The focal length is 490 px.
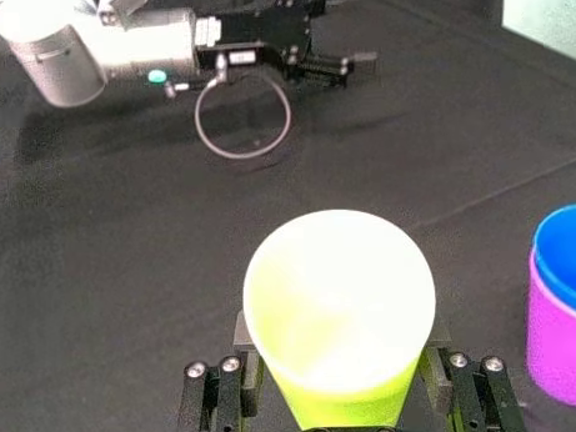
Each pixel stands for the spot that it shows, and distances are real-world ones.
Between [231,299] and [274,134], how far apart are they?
0.671ft

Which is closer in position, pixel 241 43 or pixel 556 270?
pixel 556 270

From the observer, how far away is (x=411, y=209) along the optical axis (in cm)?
38.3

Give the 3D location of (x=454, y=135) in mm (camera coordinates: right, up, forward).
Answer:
(154, 75, 447)

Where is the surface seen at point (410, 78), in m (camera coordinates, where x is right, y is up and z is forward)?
(0.137, 0.155, 0.539)

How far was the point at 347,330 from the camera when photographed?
0.191 m

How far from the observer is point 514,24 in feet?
3.158

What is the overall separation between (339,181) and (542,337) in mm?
222

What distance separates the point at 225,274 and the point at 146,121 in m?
0.267

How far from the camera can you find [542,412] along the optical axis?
254mm

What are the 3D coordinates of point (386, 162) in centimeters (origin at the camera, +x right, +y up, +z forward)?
(8.8, 4.7, 43.2)

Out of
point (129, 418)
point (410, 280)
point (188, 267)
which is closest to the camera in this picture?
point (410, 280)

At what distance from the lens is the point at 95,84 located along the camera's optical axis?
1.401 feet

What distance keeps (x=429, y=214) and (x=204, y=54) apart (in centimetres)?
22.4

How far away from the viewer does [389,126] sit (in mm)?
474

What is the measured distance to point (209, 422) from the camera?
15.1cm

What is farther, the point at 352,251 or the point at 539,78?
the point at 539,78

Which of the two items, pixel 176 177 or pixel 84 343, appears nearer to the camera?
pixel 84 343

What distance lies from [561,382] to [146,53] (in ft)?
1.198

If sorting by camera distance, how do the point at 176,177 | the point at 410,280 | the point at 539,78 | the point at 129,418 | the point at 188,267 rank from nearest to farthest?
the point at 410,280, the point at 129,418, the point at 188,267, the point at 176,177, the point at 539,78

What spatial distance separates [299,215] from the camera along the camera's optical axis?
0.399 metres

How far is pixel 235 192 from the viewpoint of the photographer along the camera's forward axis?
43.3 centimetres

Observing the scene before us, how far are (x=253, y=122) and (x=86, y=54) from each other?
174 mm
